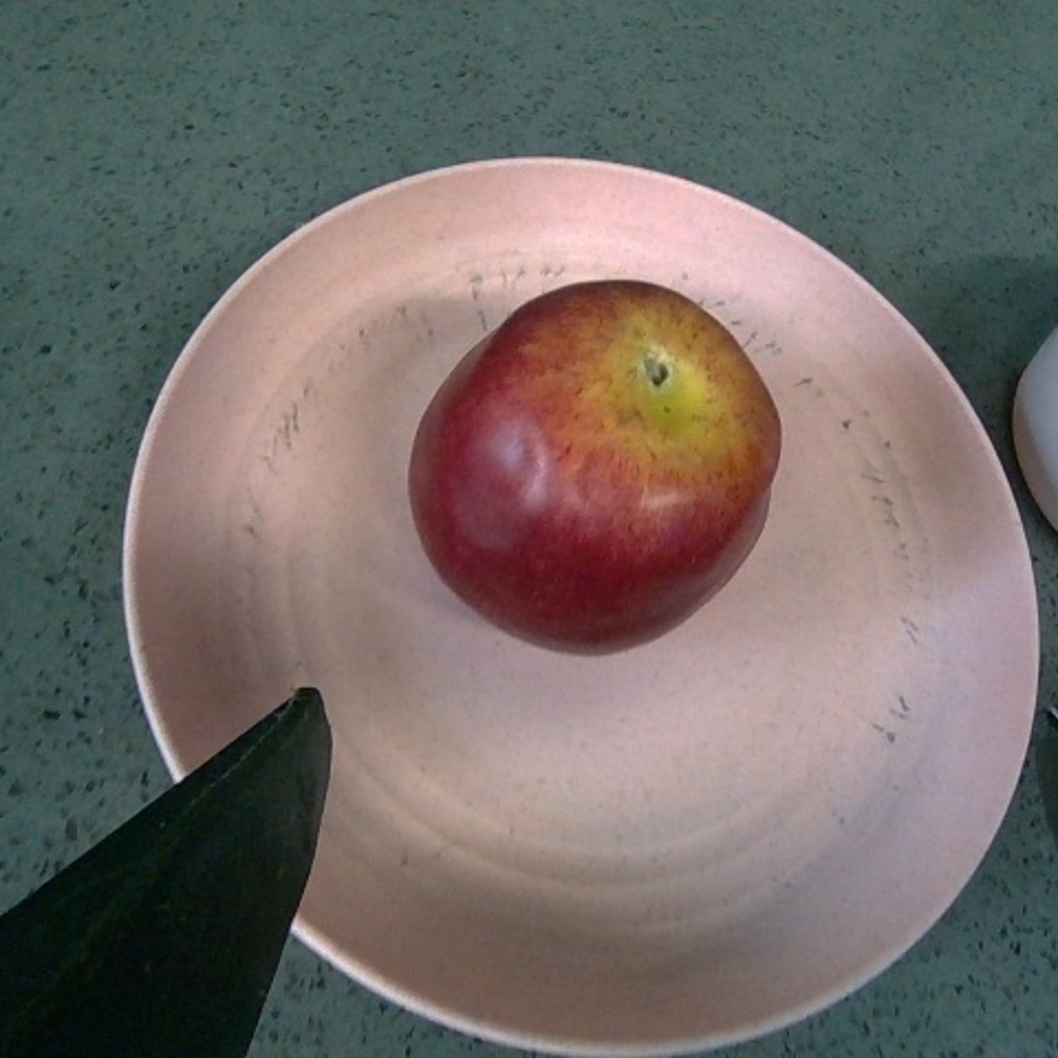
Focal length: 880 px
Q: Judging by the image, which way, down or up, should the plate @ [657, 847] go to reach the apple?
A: Up.
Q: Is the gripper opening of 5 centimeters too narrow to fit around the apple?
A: Yes.
